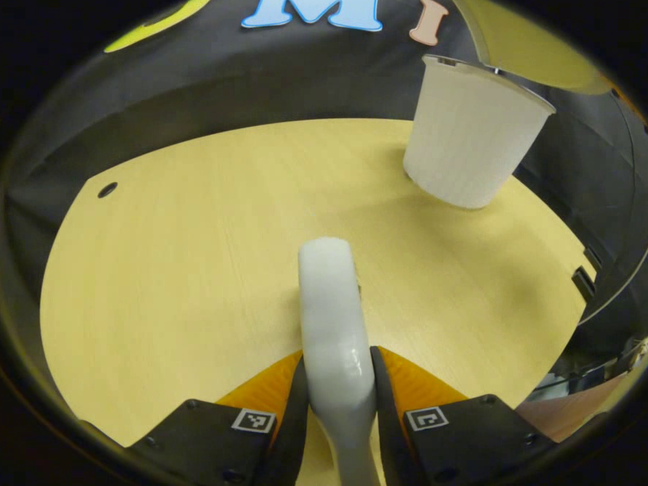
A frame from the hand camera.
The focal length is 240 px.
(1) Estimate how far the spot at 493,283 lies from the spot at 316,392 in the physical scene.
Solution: About 30.5 centimetres.
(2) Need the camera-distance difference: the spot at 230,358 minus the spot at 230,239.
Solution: I'd say -10.4 centimetres.
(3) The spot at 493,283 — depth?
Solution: Looks like 27.1 centimetres.
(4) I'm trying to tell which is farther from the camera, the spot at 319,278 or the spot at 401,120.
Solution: The spot at 401,120, it's more distant.
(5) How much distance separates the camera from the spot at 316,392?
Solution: Its depth is about 10.3 centimetres.
